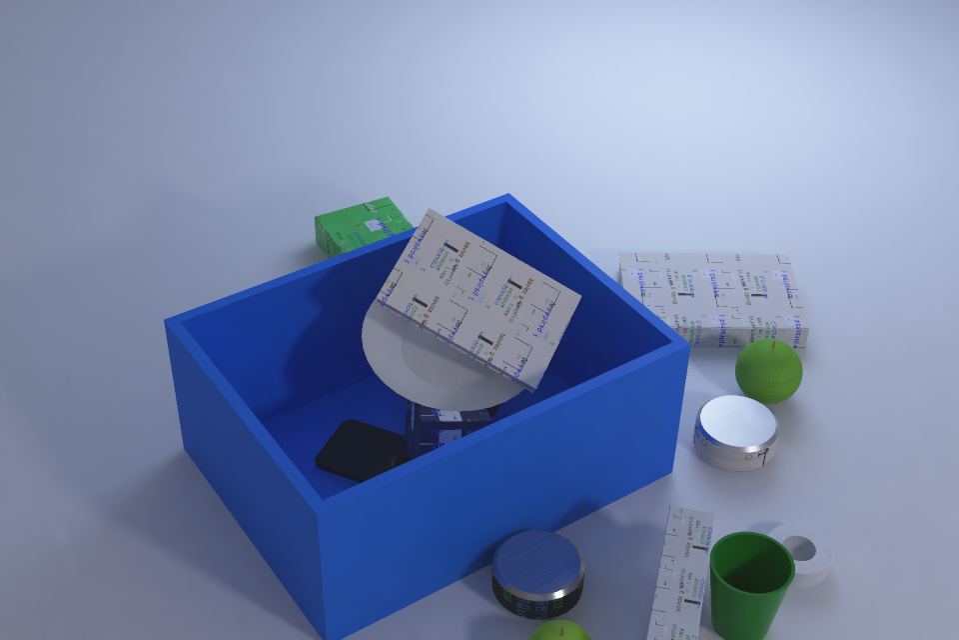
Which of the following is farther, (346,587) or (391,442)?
(391,442)

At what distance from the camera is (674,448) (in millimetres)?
1425

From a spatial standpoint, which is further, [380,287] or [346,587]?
[380,287]

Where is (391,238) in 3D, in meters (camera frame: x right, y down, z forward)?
(-0.091, -0.084, 1.463)

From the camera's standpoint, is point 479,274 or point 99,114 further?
point 99,114

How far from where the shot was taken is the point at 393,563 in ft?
4.130

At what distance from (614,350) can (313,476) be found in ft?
1.078

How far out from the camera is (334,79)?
2.052 meters

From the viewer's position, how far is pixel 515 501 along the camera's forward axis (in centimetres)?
131.6

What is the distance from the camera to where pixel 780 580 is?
1270mm

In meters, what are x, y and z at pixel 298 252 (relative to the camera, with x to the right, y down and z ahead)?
(-0.220, -0.082, 1.726)

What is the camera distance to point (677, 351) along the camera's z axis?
4.376 ft

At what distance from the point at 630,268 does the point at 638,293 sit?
4.8 centimetres

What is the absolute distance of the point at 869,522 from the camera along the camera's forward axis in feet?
4.590

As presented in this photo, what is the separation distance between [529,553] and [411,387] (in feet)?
0.631

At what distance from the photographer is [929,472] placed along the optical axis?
4.771 feet

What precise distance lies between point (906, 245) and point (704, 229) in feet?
0.814
